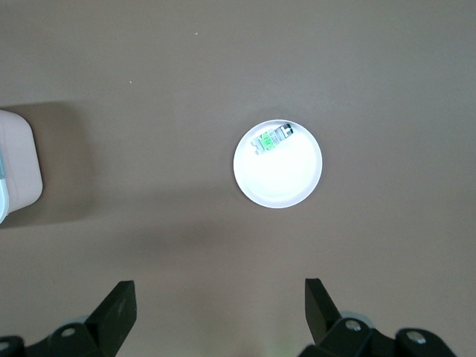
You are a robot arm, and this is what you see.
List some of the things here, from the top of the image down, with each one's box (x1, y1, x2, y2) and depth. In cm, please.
white plastic container: [0, 110, 42, 223]; 53.8 cm
white round plate: [234, 120, 322, 208]; 62.0 cm
clear green connector: [251, 123, 294, 155]; 59.0 cm

